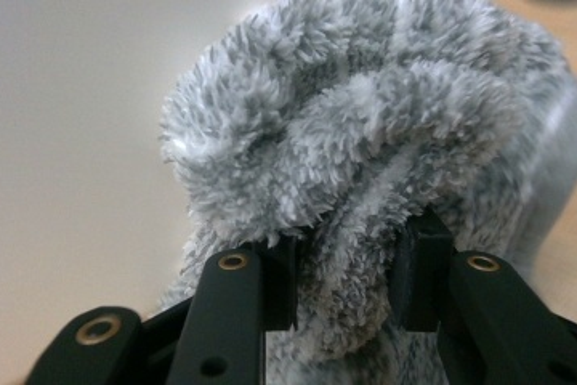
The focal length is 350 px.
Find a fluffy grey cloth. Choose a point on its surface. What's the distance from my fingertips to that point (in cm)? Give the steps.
Where the fingertips would meet: pixel (330, 212), depth ≈ 11.2 cm
Fluffy grey cloth: pixel (356, 114), depth ≈ 7.4 cm
Forward = object depth - fingertip depth = 7.4 - 11.2 = -3.8 cm
Right of the fingertips ≈ 0.3 cm
Down from the fingertips ≈ -2.3 cm
Straight-line distance = sqrt(forward^2 + right^2 + down^2) = sqrt((-3.8)^2 + 0.3^2 + (-2.3)^2) = 4.5 cm
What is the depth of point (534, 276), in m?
0.129
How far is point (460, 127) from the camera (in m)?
0.074
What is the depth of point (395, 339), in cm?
9.5
